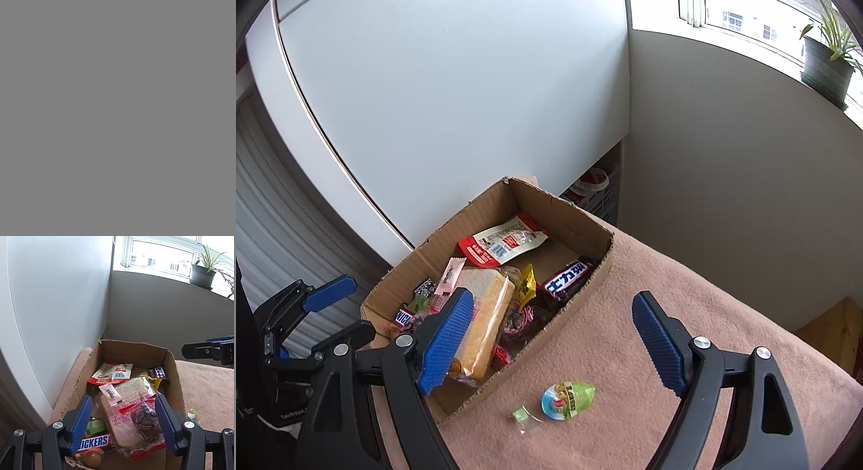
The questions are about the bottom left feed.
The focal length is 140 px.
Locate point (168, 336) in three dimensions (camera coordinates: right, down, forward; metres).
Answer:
(0.294, -0.099, 0.775)

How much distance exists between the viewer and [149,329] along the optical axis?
768 mm

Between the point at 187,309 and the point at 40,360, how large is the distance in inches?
28.80

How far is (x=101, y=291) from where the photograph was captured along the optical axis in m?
0.53

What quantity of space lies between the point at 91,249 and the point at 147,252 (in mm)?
1132

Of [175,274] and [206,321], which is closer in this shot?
[206,321]

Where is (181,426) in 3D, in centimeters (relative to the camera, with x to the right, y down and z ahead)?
(3.9, 4.4, 7.1)

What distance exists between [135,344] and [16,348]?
23.7 centimetres

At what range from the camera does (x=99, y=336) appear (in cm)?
62.8

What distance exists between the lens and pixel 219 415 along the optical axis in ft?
0.74

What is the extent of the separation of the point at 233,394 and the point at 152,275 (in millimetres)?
610

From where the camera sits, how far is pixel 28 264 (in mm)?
120

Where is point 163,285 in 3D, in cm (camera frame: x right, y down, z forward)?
(22.8, -34.0, 62.4)

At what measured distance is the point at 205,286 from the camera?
0.59m

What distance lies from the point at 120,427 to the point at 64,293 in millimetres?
247

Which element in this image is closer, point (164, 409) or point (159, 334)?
point (164, 409)

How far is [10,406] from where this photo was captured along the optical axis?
19.2 cm

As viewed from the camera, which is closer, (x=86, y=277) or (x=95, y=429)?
(x=95, y=429)

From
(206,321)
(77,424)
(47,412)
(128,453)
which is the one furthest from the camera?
(206,321)

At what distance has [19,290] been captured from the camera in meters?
0.12

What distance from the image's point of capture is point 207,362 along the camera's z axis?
2.741ft

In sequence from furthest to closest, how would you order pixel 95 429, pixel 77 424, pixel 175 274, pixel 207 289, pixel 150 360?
pixel 175 274, pixel 207 289, pixel 150 360, pixel 95 429, pixel 77 424

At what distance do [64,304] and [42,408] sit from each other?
0.625ft
